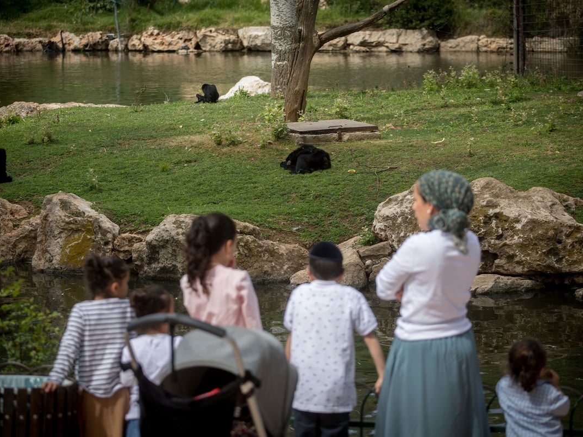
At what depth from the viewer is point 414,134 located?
42.6 ft

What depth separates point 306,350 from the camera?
371cm

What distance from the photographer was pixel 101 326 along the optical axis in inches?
145

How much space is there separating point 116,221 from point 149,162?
2438mm

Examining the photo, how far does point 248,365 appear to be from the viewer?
3172 millimetres

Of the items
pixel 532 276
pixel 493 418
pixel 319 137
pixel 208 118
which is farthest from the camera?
pixel 208 118

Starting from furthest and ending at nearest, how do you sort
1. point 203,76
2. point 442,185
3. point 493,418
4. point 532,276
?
point 203,76
point 532,276
point 493,418
point 442,185

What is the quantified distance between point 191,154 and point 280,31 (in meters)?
5.14

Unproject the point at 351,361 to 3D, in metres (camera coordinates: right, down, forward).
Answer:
(0.30, 0.71, 3.71)

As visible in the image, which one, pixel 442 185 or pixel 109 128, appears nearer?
pixel 442 185

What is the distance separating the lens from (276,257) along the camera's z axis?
8772mm

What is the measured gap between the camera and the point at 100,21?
168ft

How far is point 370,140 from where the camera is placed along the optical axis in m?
12.6

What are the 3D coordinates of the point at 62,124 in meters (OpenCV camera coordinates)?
(-4.68, -1.91, 15.25)

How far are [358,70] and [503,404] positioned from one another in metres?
27.2

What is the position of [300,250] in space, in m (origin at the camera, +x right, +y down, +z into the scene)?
(0.10, 0.38, 8.85)

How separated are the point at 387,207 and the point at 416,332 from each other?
17.3ft

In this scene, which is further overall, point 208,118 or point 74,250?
point 208,118

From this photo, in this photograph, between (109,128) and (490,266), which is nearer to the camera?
(490,266)

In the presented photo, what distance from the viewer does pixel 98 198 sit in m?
10.5

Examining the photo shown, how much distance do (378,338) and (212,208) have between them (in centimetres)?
351

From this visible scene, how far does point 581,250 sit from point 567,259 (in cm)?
18

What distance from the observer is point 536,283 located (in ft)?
27.5
